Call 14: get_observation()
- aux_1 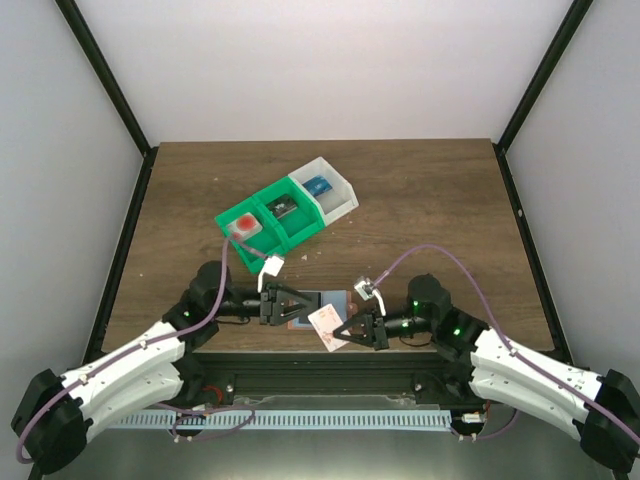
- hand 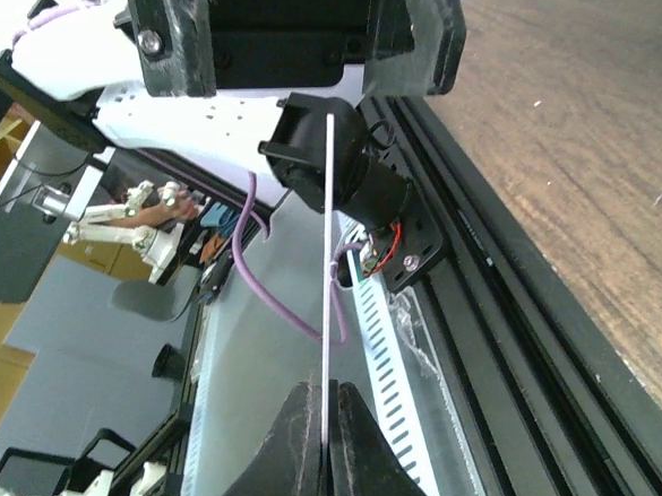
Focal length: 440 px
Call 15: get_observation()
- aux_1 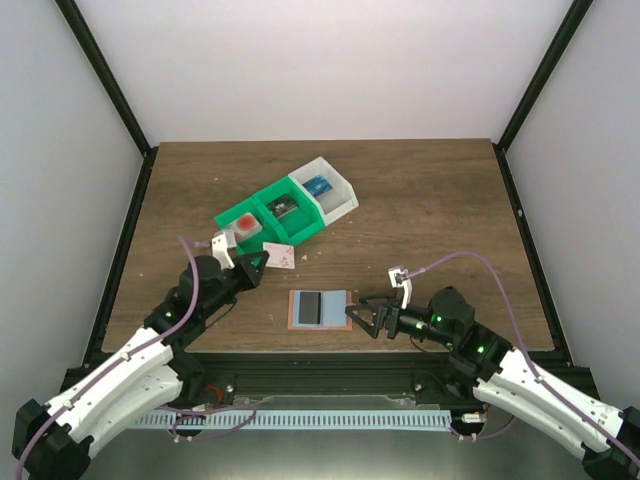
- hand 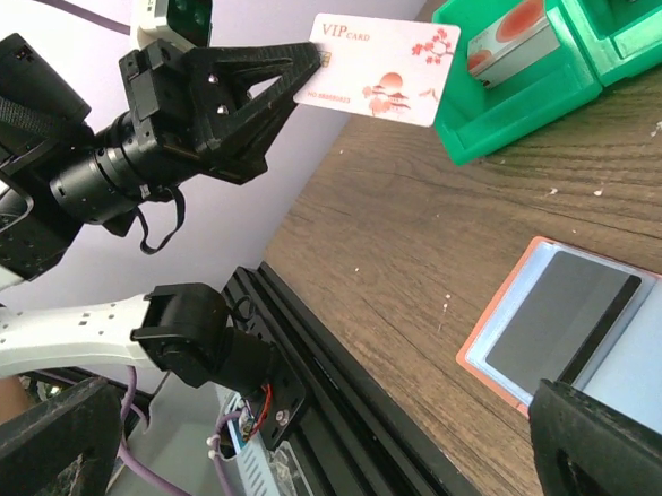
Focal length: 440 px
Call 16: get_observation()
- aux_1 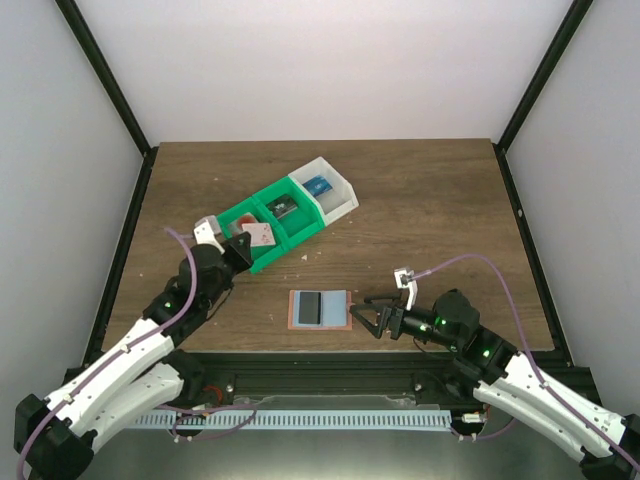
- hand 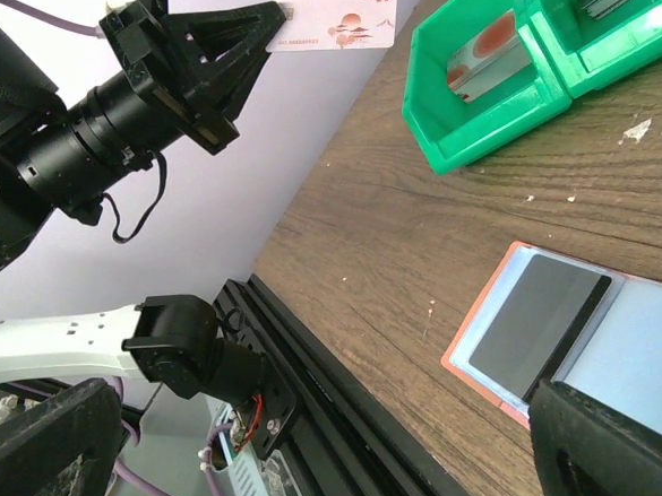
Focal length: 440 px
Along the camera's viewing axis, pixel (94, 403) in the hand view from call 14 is 1981 millimetres out.
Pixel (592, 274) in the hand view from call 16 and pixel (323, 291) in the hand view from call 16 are 299 millimetres apart.
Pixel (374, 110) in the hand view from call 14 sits 630 millimetres from the camera.
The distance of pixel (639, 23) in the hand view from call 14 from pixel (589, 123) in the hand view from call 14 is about 81 millimetres.
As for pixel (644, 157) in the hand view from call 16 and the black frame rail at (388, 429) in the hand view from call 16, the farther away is the black frame rail at (388, 429) in the hand view from call 16.
